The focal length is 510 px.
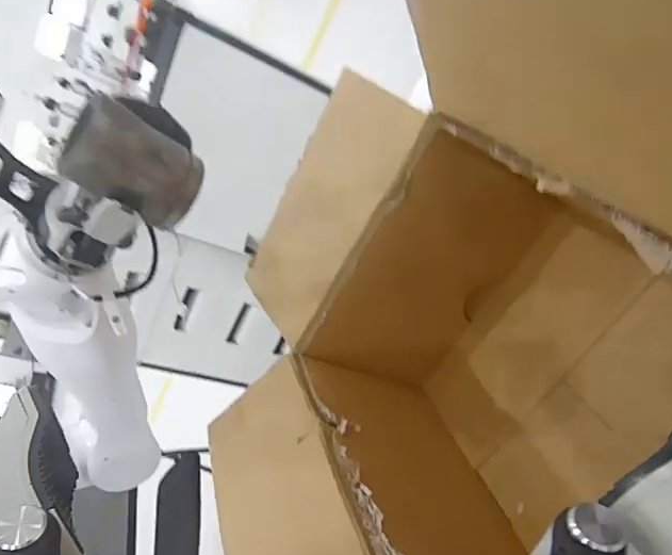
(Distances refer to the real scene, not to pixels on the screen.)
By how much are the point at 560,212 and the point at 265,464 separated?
0.313 metres

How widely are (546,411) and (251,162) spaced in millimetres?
733

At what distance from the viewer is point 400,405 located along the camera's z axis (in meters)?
0.461

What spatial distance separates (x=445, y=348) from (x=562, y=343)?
110mm

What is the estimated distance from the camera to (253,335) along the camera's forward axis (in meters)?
1.155

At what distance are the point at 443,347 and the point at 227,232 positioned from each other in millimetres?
637

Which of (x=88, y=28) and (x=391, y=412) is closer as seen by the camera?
(x=391, y=412)

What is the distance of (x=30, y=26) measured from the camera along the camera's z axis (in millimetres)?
4050

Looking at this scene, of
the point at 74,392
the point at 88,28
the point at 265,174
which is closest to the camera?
the point at 74,392

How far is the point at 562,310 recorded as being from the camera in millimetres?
419

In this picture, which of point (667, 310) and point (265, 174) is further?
point (265, 174)

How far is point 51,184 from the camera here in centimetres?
37.3

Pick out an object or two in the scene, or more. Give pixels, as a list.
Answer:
- cylinder (135,162)

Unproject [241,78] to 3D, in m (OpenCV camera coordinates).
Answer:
(-0.150, -0.350, 0.905)

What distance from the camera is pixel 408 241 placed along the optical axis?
41.4 cm

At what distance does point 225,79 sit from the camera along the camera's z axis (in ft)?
2.939

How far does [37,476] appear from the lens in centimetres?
8.6

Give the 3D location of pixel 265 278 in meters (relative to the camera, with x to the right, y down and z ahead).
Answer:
(-0.060, -0.003, 0.514)
